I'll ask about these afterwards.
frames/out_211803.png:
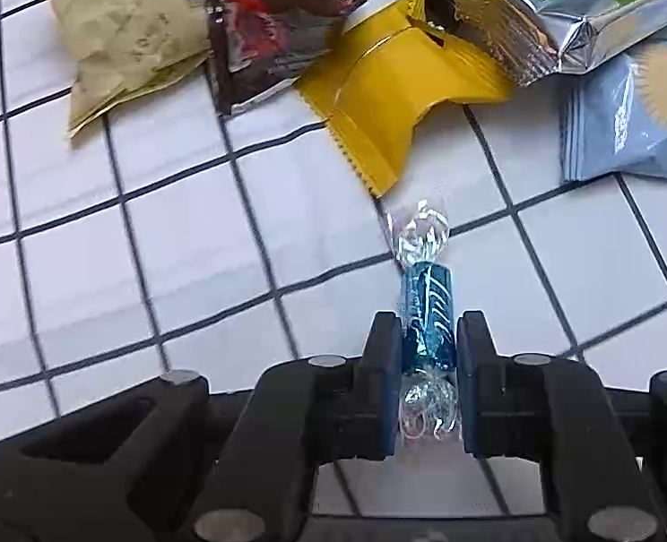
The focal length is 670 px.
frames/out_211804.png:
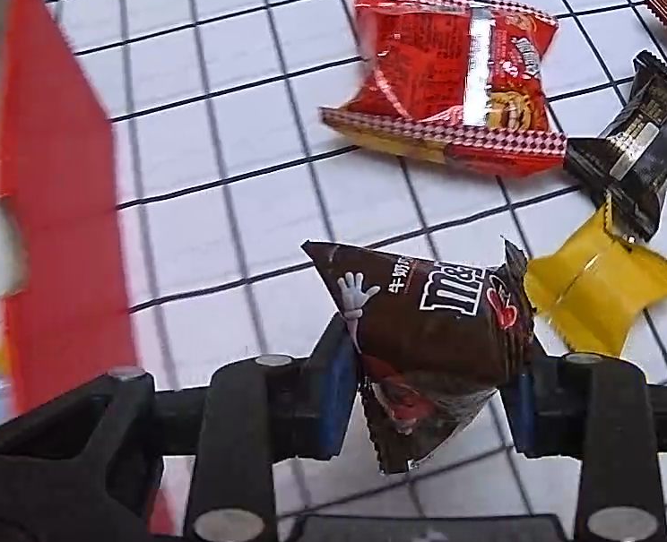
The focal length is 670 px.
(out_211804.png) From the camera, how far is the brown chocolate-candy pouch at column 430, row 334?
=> The camera is separated from the brown chocolate-candy pouch at column 430, row 334 by 129 millimeters.
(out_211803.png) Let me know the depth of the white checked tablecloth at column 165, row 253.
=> The photo places the white checked tablecloth at column 165, row 253 at a depth of 201 millimeters.
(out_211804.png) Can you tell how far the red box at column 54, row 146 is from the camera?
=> Along the camera's viewing axis, the red box at column 54, row 146 is 211 millimeters out.
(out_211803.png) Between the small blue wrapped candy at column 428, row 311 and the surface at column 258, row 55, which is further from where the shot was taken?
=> Of the surface at column 258, row 55 and the small blue wrapped candy at column 428, row 311, the more remote from the camera is the surface at column 258, row 55.
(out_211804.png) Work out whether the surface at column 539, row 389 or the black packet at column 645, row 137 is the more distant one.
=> Of the surface at column 539, row 389 and the black packet at column 645, row 137, the one farther from the camera is the black packet at column 645, row 137.
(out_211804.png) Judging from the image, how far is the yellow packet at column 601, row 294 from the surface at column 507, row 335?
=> The segment joining the yellow packet at column 601, row 294 and the surface at column 507, row 335 has a length of 133 millimeters.
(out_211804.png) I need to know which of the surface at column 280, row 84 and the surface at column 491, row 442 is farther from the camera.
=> Of the surface at column 280, row 84 and the surface at column 491, row 442, the one sitting further away is the surface at column 280, row 84.
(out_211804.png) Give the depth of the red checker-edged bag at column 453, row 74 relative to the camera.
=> The distance from the camera to the red checker-edged bag at column 453, row 74 comes out to 266 millimeters.
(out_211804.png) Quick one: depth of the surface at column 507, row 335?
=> From the lens, the surface at column 507, row 335 is about 126 millimeters away.
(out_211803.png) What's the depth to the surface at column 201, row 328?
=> Seen from the camera, the surface at column 201, row 328 lies at a depth of 194 millimeters.
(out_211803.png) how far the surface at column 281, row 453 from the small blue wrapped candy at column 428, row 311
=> The small blue wrapped candy at column 428, row 311 lies at a distance from the surface at column 281, row 453 of about 86 millimeters.
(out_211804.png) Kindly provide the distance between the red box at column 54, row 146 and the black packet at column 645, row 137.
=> Measured point to point, the red box at column 54, row 146 and the black packet at column 645, row 137 are 228 millimeters apart.
